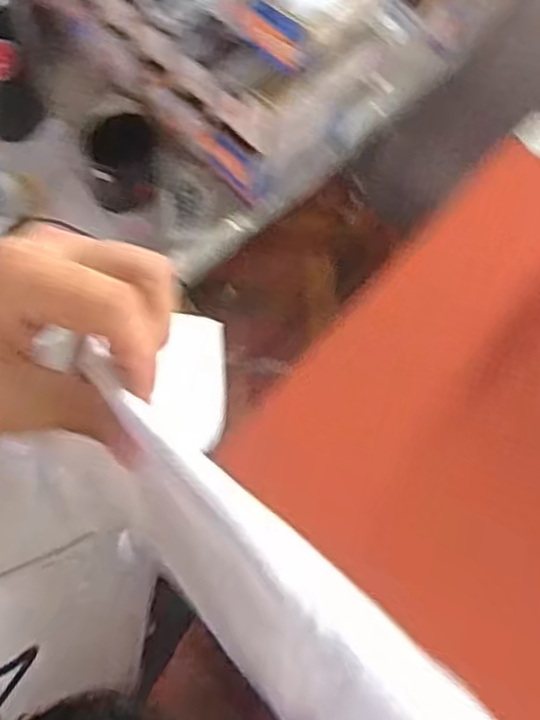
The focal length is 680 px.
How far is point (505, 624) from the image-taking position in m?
0.85

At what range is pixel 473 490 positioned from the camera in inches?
34.70

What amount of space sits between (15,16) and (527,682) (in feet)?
2.99

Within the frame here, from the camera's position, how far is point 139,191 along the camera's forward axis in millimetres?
792

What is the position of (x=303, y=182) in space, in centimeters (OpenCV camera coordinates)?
(4.3, -23.2, 84.9)

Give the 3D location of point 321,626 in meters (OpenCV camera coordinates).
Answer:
(0.014, 0.068, 0.217)

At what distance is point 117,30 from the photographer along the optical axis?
0.65 metres

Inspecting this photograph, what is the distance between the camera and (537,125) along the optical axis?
2.401 ft

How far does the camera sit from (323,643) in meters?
0.21

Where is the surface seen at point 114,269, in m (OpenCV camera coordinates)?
(-0.059, -0.037, 0.259)

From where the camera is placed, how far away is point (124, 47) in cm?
67.8

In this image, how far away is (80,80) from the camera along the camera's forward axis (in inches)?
36.44

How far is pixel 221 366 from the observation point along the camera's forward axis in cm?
44.5

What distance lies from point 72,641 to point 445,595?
45.4cm
